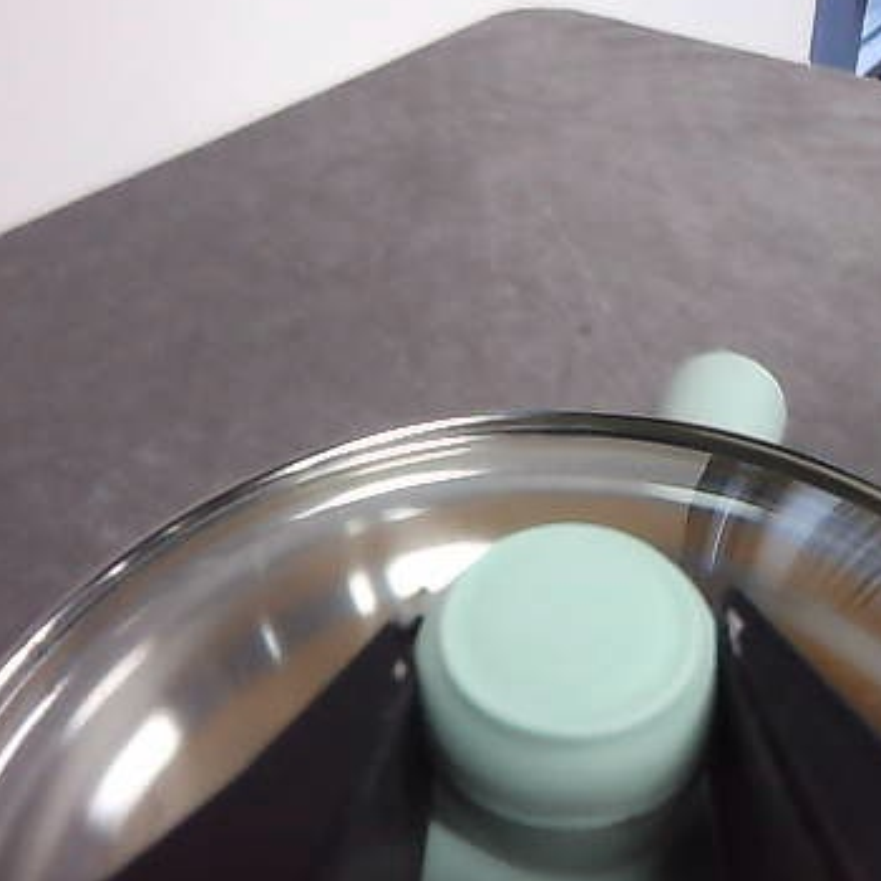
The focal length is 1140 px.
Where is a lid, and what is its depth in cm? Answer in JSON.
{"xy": [167, 670], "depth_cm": 16.3}
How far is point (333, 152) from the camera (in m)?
0.675
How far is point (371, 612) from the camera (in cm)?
17.6
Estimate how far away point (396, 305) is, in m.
0.537
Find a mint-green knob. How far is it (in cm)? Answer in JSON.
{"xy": [565, 658], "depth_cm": 10.8}
